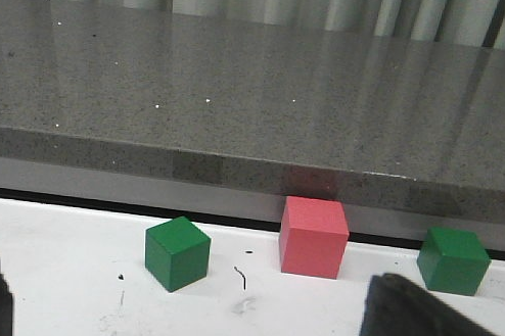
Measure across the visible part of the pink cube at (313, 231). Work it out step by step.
Physical size ~ 8.2 cm
Edges: (308, 275), (318, 200)
Size in pixels = sqrt((318 - 308)**2 + (275 - 200)**2) = 76 px
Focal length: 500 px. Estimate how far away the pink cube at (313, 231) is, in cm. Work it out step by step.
Depth = focal length * physical size / size in pixels = 500 * 8.2 / 76 = 53.9 cm
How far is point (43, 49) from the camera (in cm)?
81.5
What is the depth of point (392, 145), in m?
0.61
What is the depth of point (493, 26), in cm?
109.1
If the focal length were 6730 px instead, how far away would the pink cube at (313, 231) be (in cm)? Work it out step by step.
Depth = focal length * physical size / size in pixels = 6730 * 8.2 / 76 = 726.1 cm
